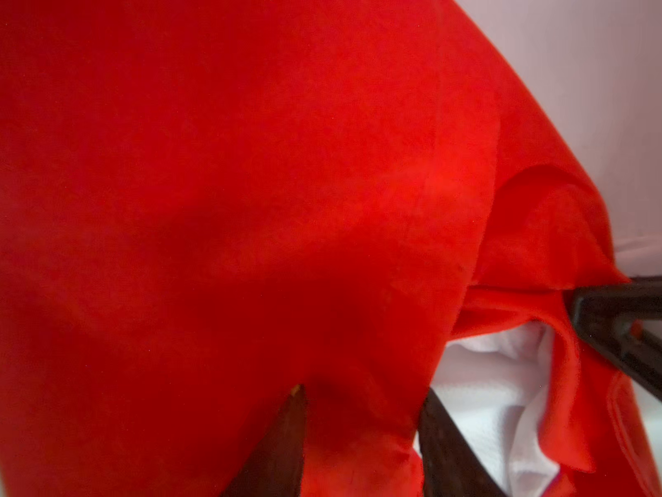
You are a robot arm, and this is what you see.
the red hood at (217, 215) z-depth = 99 mm
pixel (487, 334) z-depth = 92 mm
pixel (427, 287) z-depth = 92 mm
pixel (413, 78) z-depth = 86 mm
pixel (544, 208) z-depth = 88 mm
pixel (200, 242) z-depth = 100 mm
